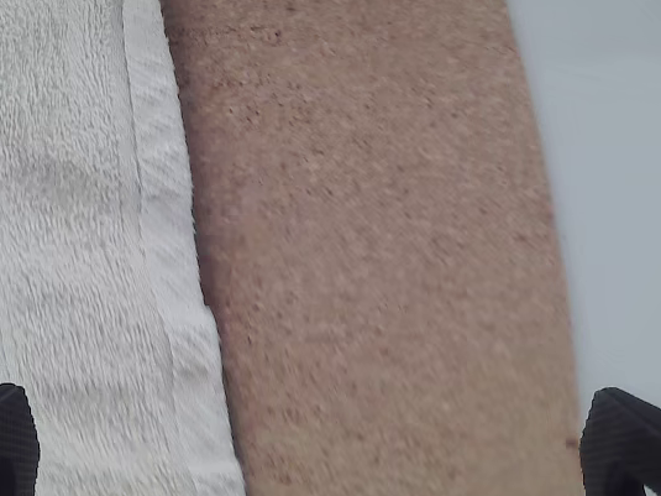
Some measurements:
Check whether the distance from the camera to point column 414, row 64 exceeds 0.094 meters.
yes
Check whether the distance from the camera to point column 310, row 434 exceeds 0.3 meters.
no
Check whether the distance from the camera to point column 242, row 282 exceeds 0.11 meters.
yes
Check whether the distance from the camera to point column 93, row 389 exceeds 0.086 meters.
yes
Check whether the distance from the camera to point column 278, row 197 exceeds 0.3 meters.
no
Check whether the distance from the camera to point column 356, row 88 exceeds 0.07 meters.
yes
